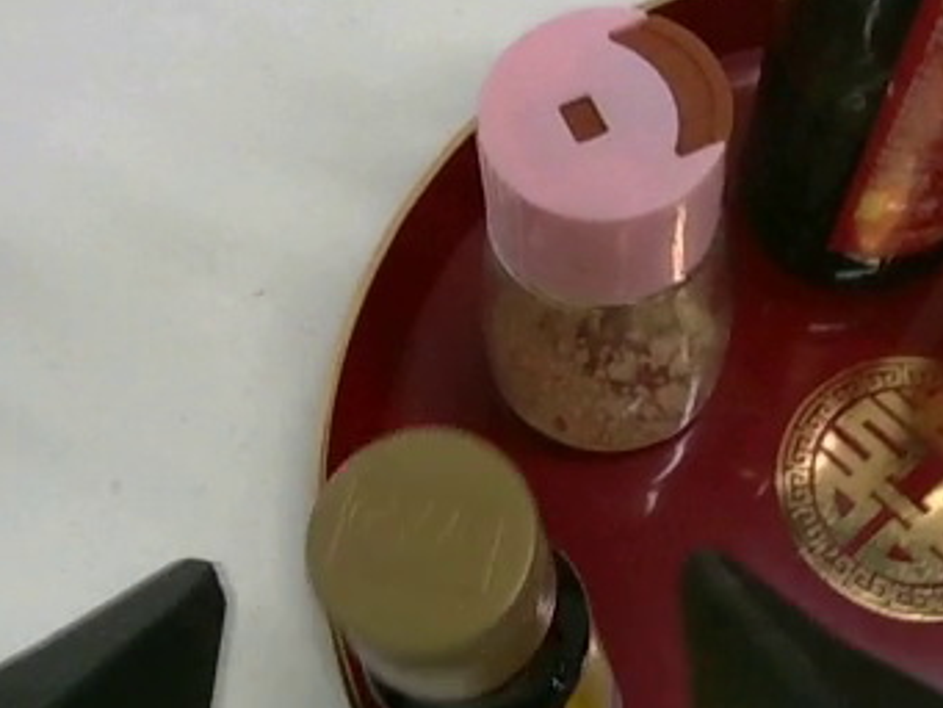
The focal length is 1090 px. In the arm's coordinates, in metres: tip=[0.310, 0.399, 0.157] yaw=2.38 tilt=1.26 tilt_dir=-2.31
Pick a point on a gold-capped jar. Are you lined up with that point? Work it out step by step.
Gold-capped jar: pixel (441, 582)
Going straight down, the gripper lands at: (450, 581)
Gap right in the picture ≈ -0.001 m
Gap up in the picture ≈ 0.000 m
Picture right, in the arm's axes = (cos(yaw), sin(yaw)) = (cos(2.38), sin(2.38)) = (-0.724, 0.690)
Picture up, in the arm's axes = (-sin(yaw), cos(yaw)) = (-0.690, -0.724)
Move = gap right * picture right + gap up * picture up = -0.001 * (-0.724, 0.690) + 0.000 * (-0.690, -0.724) = (0.001, -0.001) m
New position = tip + move = (0.310, 0.399) + (0.001, -0.001) = (0.311, 0.398) m
Length of the move = sqrt(0.001^2 + (-0.001)^2) = 0.001 m
Lined up (within 0.02 m)? 0.001 < 0.02, so yes
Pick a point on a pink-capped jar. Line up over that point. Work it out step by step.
Pink-capped jar: pixel (607, 103)
Going straight down, the gripper lands at: (450, 581)
Gap right in the picture ≈ 0.026 m
Gap up in the picture ≈ 0.091 m
Picture right, in the arm's axes = (cos(yaw), sin(yaw)) = (cos(2.38), sin(2.38)) = (-0.724, 0.690)
Picture up, in the arm's axes = (-sin(yaw), cos(yaw)) = (-0.690, -0.724)
Move = gap right * picture right + gap up * picture up = 0.026 * (-0.724, 0.690) + 0.091 * (-0.690, -0.724) = (-0.082, -0.048) m
New position = tip + move = (0.310, 0.399) + (-0.082, -0.048) = (0.228, 0.351) m
Length of the move = sqrt((-0.082)^2 + (-0.048)^2) = 0.095 m
Lined up already (within 0.02 m)? 0.095 >= 0.02, so no
